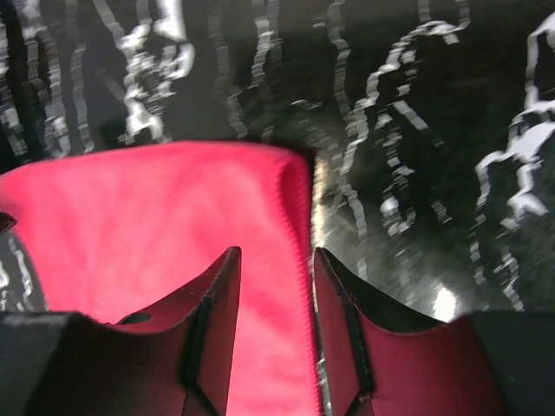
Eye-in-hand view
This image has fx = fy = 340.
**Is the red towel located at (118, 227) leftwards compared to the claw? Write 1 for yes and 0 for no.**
1

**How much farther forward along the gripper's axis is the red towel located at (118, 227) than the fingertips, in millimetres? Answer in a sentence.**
Along the gripper's pointing direction, the red towel located at (118, 227) lies ahead of the fingertips by 77 mm.

